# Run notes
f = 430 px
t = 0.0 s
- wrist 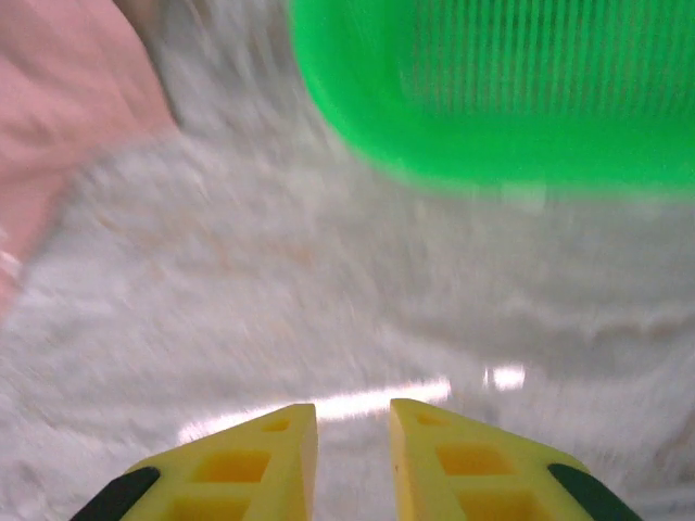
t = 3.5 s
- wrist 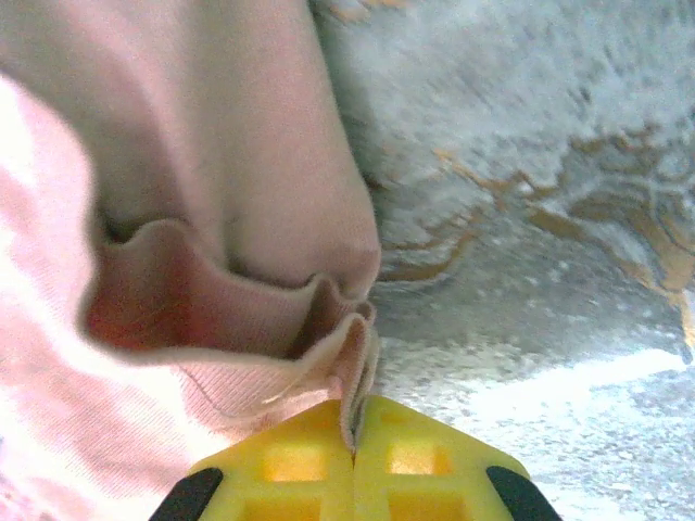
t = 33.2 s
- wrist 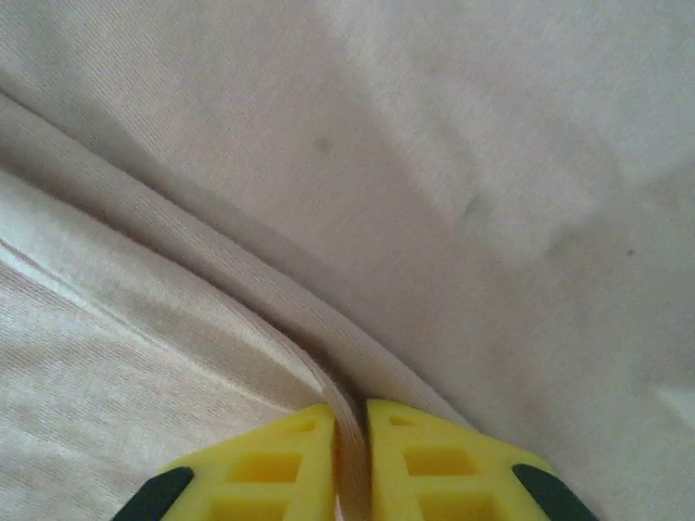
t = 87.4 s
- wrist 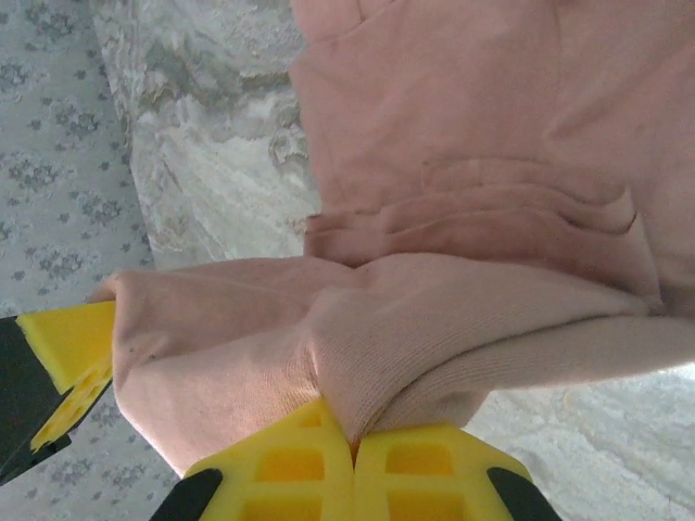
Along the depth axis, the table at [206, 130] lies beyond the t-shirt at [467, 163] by 173 millimeters.
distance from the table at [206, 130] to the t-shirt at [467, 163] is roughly 269 millimeters
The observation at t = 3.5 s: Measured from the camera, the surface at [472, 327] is 87 millimeters away.
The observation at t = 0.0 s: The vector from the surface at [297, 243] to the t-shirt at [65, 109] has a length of 164 millimeters.
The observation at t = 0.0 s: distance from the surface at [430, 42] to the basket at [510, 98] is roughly 55 millimeters
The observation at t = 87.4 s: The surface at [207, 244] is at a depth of 458 millimeters.
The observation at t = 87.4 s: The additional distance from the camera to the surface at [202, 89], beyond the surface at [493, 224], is 168 millimeters.
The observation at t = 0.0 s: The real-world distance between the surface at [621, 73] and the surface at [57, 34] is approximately 326 millimeters.
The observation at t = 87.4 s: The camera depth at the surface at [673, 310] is 173 millimeters.
